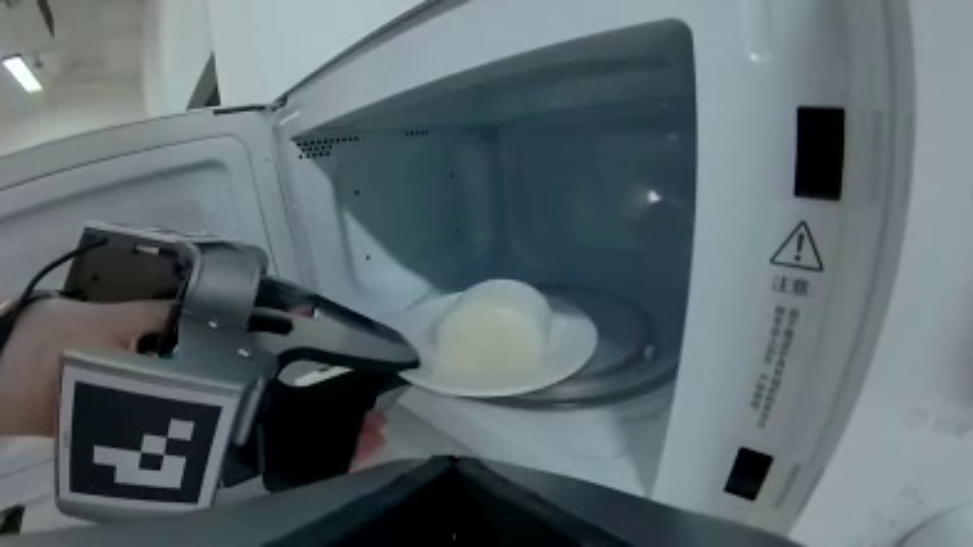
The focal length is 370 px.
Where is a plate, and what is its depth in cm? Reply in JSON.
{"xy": [575, 337], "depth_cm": 23.8}
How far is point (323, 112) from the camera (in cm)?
22.1
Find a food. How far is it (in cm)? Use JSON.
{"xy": [493, 332], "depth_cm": 23.7}
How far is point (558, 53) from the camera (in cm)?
11.1
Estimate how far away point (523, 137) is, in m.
0.414
